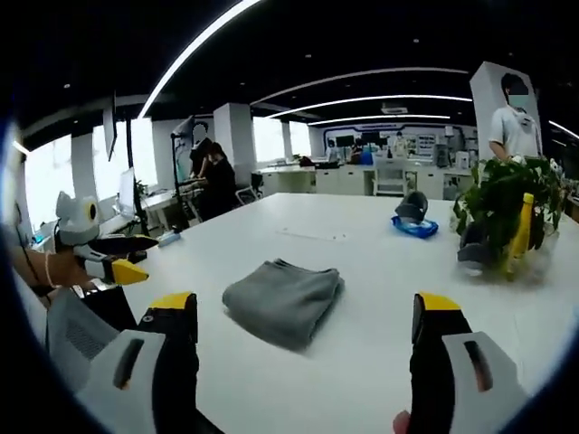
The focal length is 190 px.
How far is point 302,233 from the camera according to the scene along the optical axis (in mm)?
680

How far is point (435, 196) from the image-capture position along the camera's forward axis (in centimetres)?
215.6

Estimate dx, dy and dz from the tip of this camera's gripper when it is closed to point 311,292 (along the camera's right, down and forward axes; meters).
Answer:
(0.010, 0.085, 0.185)

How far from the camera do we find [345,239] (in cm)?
59.9

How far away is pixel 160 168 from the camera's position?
11.920 feet

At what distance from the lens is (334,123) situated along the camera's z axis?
6.226 meters

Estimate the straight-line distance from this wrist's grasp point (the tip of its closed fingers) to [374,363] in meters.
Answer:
0.198

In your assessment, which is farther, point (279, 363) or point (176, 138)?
point (176, 138)

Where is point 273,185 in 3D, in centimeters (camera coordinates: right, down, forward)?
(-46.8, -48.0, 346.4)

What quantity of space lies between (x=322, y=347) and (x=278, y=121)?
256.25 inches

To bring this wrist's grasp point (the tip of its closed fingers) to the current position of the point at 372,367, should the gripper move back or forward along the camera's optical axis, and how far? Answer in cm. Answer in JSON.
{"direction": "forward", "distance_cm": 5.9}

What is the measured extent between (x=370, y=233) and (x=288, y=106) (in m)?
5.921

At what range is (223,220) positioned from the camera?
3.052ft

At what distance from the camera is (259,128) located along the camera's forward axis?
5.348m

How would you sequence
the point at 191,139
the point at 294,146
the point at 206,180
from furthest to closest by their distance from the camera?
the point at 294,146 > the point at 206,180 > the point at 191,139

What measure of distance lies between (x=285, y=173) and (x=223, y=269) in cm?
302.9

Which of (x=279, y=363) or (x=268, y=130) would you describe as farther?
(x=268, y=130)

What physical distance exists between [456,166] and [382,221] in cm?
309.3

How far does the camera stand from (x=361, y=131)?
5.992 metres

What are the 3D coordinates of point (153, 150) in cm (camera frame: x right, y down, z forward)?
(-347.1, -146.3, 339.9)

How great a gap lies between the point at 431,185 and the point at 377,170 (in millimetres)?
843

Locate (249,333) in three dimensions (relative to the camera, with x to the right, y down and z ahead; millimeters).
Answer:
(-87, 210, 275)

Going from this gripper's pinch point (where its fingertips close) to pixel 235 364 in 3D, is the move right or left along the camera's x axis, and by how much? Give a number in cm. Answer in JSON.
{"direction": "left", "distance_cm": 10.8}

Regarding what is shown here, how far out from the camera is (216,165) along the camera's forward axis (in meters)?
2.254

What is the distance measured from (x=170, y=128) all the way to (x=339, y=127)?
5.396 metres

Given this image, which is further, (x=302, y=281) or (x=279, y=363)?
(x=302, y=281)

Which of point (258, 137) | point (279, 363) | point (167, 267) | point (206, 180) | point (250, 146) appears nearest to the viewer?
point (279, 363)
